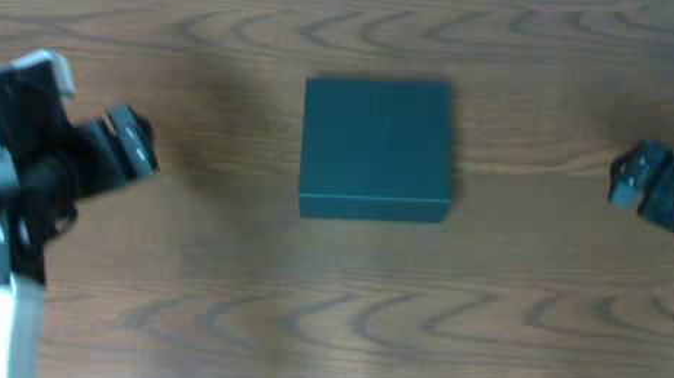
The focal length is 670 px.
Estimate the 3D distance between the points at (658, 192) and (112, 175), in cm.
49.5
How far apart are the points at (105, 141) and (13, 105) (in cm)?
10.3
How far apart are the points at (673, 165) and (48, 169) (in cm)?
53.8
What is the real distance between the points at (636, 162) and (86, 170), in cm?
50.0
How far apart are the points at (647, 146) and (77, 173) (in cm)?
51.1
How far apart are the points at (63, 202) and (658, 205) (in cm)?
52.5
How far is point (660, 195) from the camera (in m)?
0.61
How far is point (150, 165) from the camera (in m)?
0.61
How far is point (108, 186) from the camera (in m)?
0.60
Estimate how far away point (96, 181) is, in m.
0.60
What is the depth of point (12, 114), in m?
0.48
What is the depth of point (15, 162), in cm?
47.3
